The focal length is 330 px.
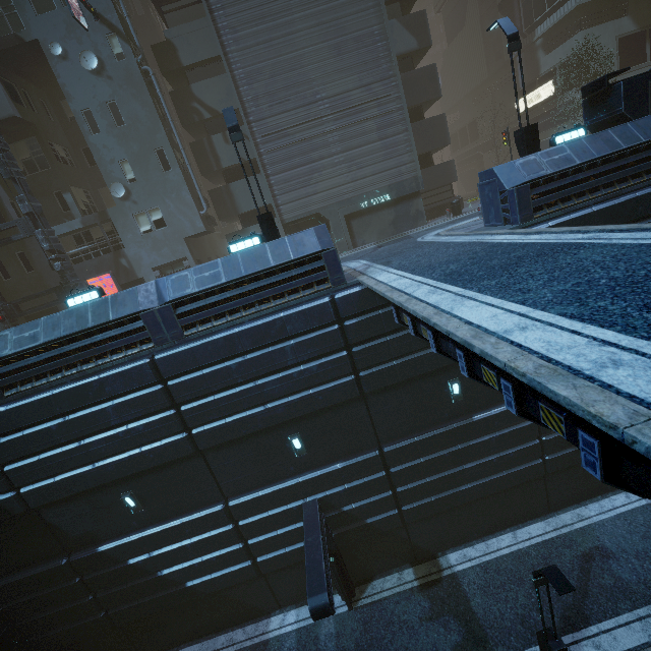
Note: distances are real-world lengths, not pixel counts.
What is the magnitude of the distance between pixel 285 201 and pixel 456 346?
644 inches

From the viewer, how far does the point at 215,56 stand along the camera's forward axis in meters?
20.1

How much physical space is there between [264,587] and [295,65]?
2548 centimetres

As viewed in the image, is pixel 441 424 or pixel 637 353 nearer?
pixel 637 353

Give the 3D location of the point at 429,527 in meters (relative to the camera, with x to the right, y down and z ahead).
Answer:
(4.25, 8.24, 13.28)

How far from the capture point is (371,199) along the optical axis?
20219 mm

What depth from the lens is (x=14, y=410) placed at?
10086 millimetres

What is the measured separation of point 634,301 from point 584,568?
1329 centimetres

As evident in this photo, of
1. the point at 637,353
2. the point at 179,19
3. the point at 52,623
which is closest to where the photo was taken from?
the point at 637,353

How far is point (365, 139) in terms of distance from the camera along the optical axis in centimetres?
1936

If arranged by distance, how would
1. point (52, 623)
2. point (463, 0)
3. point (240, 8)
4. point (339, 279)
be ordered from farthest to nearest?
point (463, 0), point (240, 8), point (52, 623), point (339, 279)

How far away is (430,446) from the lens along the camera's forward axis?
1203 centimetres

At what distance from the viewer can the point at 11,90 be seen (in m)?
19.1

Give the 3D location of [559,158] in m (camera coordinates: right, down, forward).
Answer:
(7.66, -5.47, 10.63)

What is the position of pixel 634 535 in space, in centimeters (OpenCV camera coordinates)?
(1151, 783, 1213)

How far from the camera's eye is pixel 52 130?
21.5m

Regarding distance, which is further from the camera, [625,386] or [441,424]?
[441,424]

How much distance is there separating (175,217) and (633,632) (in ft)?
88.9

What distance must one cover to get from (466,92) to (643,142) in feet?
134

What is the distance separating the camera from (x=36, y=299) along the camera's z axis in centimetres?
2108

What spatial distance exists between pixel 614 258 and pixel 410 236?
13284 mm

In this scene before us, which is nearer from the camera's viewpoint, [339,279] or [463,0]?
[339,279]

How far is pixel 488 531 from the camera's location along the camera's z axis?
13672 millimetres
